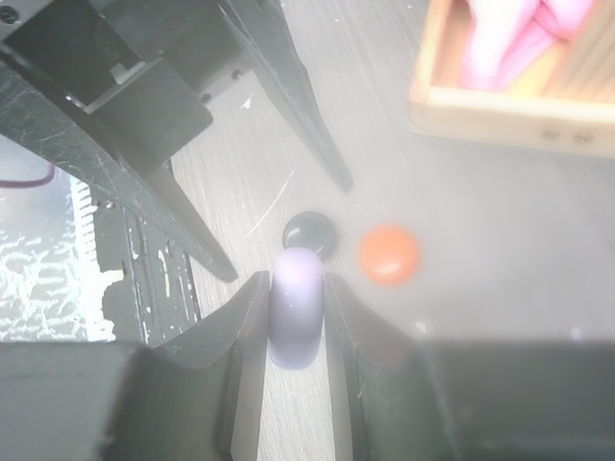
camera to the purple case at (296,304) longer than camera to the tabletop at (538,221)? No.
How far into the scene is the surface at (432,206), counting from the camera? 32.2 cm.
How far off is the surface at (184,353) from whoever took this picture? 7.0 cm.
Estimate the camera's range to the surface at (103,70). 15.2 cm.
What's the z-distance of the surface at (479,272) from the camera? 30.1 cm.
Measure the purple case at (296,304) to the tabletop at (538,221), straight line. 25.4 cm.
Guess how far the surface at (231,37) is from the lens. 16.8 cm.
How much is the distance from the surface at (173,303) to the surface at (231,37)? 27.1 cm.
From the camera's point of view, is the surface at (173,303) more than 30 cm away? Yes.
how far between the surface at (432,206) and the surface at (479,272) 6.5 cm.
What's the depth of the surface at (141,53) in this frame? 14.6 cm.
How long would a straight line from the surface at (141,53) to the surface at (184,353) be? 12.7 cm.
